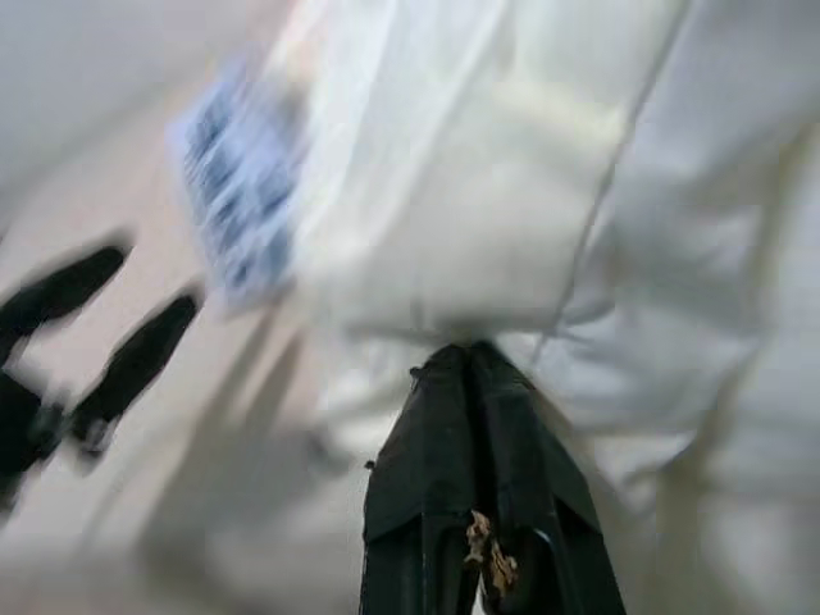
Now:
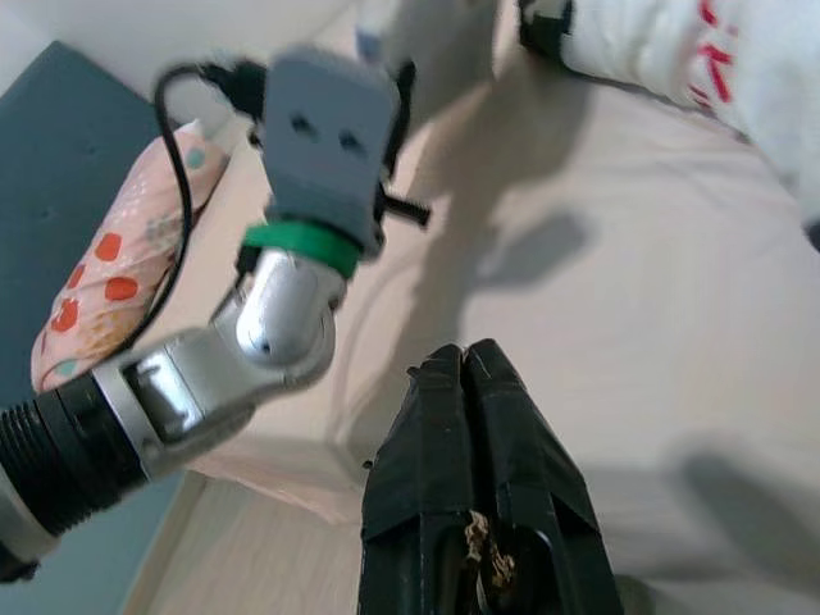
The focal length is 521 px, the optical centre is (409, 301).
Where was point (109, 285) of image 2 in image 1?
out of view
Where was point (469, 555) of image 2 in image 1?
on the gripper
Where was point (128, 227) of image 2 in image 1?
out of view
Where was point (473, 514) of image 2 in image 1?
on the gripper
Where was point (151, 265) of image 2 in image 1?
out of view
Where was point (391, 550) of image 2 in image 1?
on the gripper
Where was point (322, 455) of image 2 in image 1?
[48, 562]
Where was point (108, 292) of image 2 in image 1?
out of view
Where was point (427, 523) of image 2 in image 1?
on the gripper
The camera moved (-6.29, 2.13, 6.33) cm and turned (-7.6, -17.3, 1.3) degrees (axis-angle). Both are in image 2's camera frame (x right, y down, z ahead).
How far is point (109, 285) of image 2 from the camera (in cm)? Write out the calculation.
In image 1: out of view, so can't triangulate
Depth ~ 98.4 cm
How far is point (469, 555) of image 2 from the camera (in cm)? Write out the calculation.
In image 1: it moves with the camera, so can't triangulate
Depth ~ 6.0 cm
